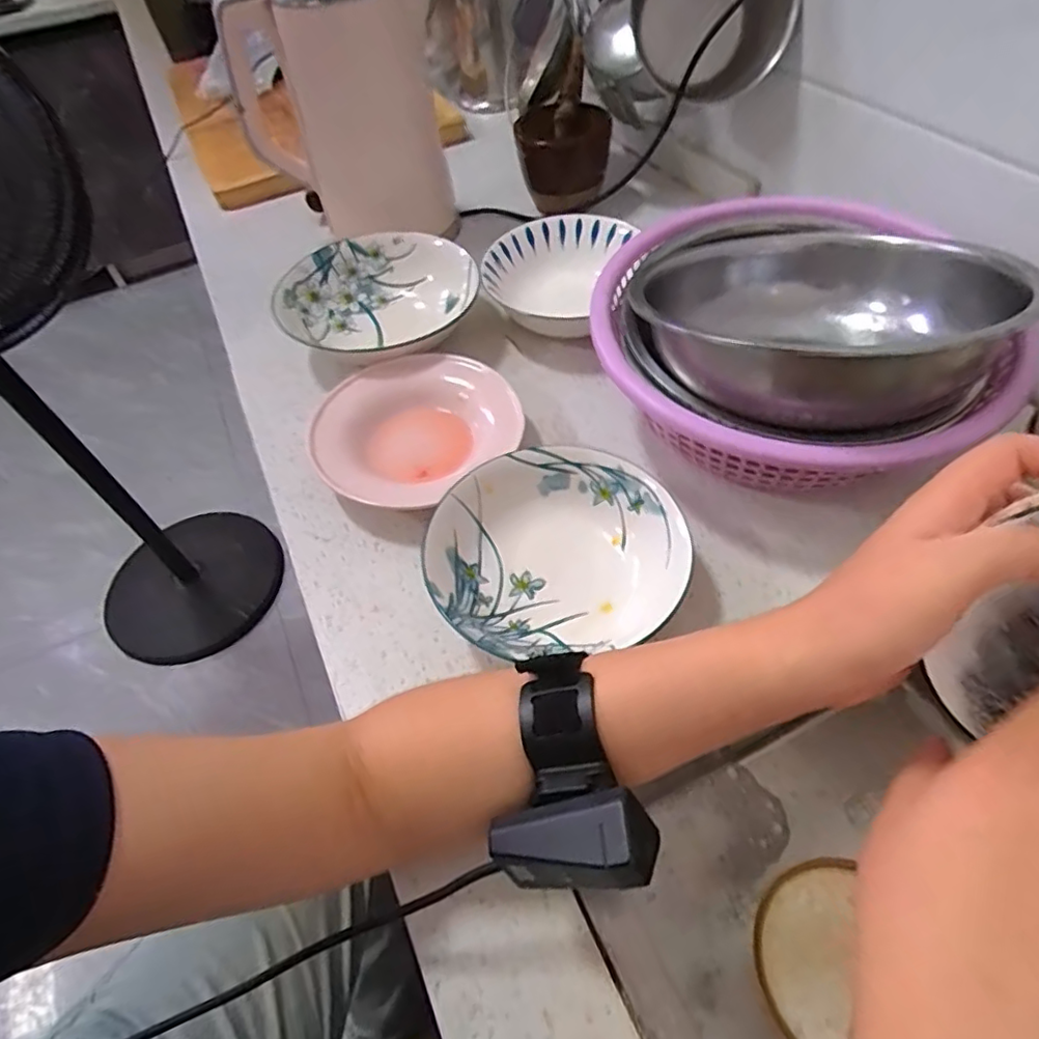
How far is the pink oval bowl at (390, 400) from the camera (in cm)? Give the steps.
Endpoints: (309, 431), (524, 431)
Real size ≈ 18.0 cm
Apparent size = 524 − 309 = 215 px
Focal length ≈ 620 px
Depth = focal length × real size ÷ apparent size = 620 × 18.0 ÷ 215 = 51.9 cm
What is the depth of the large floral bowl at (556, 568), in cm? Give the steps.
Endpoints: (420, 554), (694, 554)
Real size ≈ 19.1 cm
Apparent size = 694 − 420 = 274 px
Depth = focal length × real size ÷ apparent size = 620 × 19.1 ÷ 274 = 43.2 cm
